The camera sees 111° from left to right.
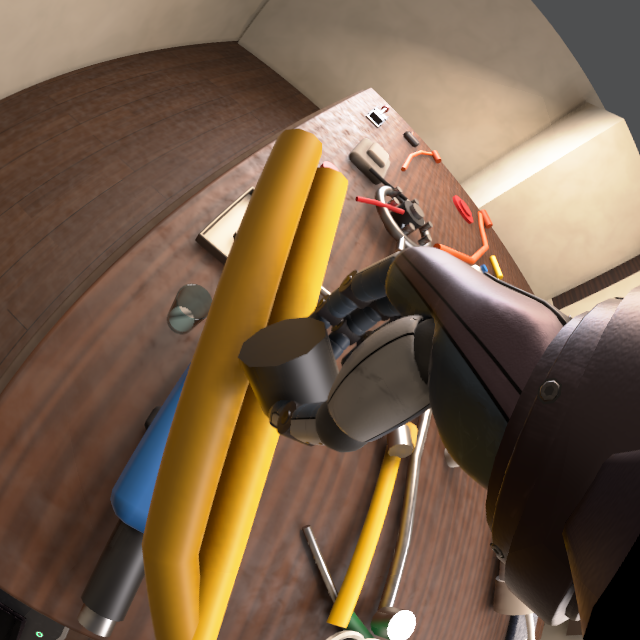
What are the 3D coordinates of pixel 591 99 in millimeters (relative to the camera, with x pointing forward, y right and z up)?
(1852, 2569, 2086)

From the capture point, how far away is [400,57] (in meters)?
2.332

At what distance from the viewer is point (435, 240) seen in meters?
1.308

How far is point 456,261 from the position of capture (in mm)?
94

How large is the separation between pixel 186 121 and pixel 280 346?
2156mm

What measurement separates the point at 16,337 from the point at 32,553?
0.936 metres

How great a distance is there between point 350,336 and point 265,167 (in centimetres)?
13.1

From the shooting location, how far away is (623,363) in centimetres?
2.8

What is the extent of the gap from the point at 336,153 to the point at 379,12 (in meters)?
2.485

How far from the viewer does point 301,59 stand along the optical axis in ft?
8.519

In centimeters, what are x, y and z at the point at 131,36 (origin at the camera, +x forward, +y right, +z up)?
(140.2, -130.0, 195.5)

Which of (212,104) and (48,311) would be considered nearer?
(48,311)

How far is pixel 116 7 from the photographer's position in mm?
1051

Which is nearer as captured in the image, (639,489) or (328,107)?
(639,489)

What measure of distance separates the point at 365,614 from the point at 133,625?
43.3 cm

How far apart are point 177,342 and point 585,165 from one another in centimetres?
292.7

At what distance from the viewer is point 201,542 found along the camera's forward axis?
16.0 cm

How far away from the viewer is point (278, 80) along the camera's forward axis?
8.834 ft

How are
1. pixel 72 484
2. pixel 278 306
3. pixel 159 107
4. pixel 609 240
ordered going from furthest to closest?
pixel 609 240, pixel 159 107, pixel 72 484, pixel 278 306

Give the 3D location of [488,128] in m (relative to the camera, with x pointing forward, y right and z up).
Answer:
(2.538, 1.637, 1.861)

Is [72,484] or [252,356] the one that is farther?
[72,484]

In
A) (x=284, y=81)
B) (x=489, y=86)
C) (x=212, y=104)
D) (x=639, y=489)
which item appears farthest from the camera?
(x=284, y=81)

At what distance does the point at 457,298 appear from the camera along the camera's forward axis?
2.84 inches
